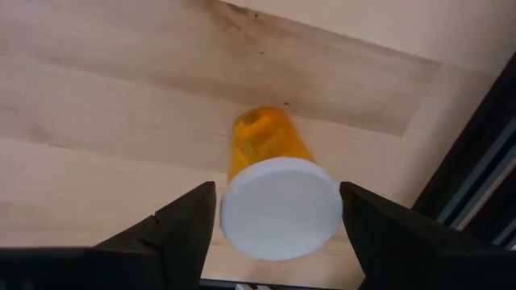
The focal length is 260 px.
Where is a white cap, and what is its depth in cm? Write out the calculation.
Position in the image: (282, 200)
Opposite edges: (221, 208), (342, 208)
Size in pixels = 342 - 221 = 121 px
Actual size ≈ 4.2 cm
Distance from the camera = focal length · actual size / size in pixels = 260 · 4.2 / 121 = 9.0 cm
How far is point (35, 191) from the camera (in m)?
0.159
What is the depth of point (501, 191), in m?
0.166
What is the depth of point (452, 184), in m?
0.165
